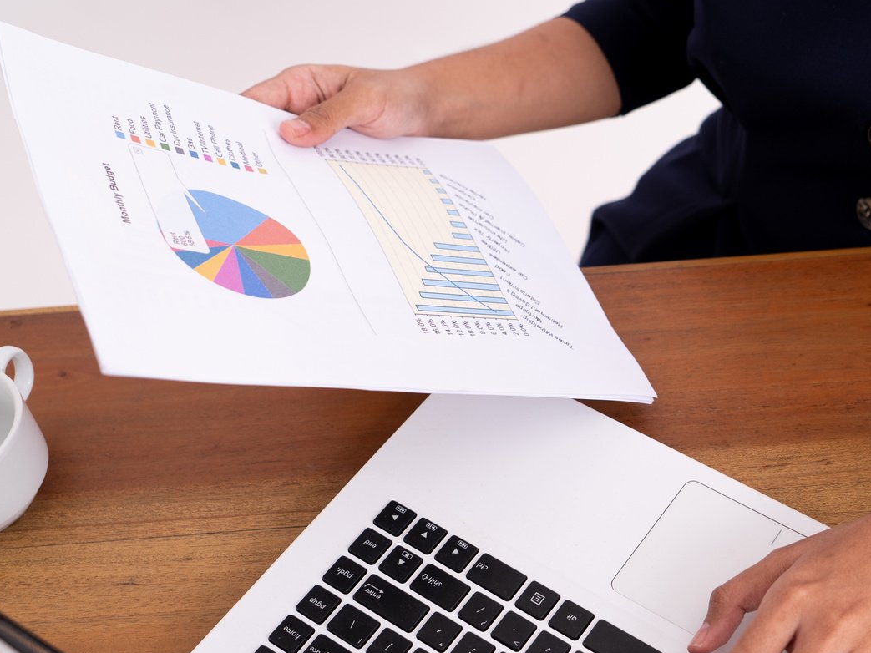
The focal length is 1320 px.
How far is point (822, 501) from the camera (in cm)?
61.6
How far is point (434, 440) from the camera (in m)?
0.637
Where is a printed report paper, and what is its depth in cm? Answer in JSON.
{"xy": [297, 245], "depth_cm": 58.0}
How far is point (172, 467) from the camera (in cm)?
64.7
